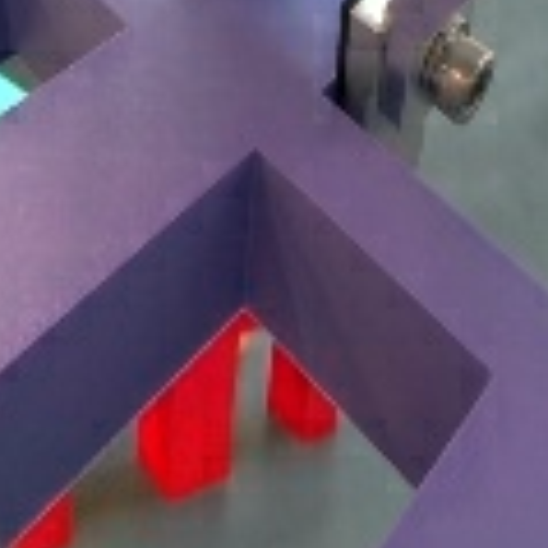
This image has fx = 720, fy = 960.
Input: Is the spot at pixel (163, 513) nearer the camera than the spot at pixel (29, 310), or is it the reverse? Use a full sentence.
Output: Measured from the camera, the closer of the spot at pixel (163, 513) and the spot at pixel (29, 310) is the spot at pixel (29, 310).
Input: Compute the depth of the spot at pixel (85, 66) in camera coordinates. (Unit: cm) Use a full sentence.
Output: As far as I can tell, the spot at pixel (85, 66) is 11.7 cm from the camera.
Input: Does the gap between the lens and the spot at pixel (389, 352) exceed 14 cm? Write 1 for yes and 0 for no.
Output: 0
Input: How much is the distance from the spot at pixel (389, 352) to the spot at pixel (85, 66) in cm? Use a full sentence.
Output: The Euclidean distance from the spot at pixel (389, 352) to the spot at pixel (85, 66) measures 6.0 cm.
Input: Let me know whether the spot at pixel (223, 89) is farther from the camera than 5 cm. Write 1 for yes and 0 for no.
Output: 1
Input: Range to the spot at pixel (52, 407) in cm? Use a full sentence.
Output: The spot at pixel (52, 407) is at a depth of 10.0 cm.
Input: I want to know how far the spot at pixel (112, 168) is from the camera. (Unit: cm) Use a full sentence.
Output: From the lens, the spot at pixel (112, 168) is about 10.7 cm away.
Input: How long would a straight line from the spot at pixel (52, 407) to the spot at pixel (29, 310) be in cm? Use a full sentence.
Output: A string stretched from the spot at pixel (52, 407) to the spot at pixel (29, 310) would measure 1.2 cm.
